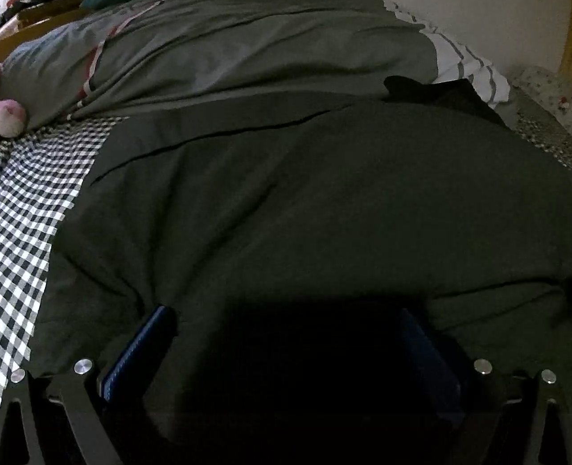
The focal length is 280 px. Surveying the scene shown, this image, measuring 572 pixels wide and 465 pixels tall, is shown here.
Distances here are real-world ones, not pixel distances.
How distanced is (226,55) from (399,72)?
8.68 inches

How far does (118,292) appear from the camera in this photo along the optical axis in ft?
0.41

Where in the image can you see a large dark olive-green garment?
(311, 206)

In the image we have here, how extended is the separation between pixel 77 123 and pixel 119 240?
297 mm

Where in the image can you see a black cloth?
(445, 95)

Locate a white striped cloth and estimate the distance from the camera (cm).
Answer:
(467,63), 29.3 cm

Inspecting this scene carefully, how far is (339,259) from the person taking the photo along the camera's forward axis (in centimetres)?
11.4

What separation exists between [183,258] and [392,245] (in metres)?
0.10

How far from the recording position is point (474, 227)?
113 millimetres

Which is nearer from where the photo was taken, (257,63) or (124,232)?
(124,232)

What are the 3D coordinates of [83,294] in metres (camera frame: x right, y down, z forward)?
(-0.110, 0.034, 0.117)

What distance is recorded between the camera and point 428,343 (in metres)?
0.08

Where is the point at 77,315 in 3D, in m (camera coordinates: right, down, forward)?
(-0.110, 0.044, 0.109)

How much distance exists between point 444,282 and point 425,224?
0.092 ft

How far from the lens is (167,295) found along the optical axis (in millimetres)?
125

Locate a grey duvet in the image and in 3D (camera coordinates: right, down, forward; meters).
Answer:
[244,41], at (-0.053, -0.242, 0.284)

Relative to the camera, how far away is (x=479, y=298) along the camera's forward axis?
0.341 ft

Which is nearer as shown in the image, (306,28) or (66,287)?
(66,287)

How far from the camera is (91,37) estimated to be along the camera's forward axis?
30.4cm

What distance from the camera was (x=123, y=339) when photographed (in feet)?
0.26
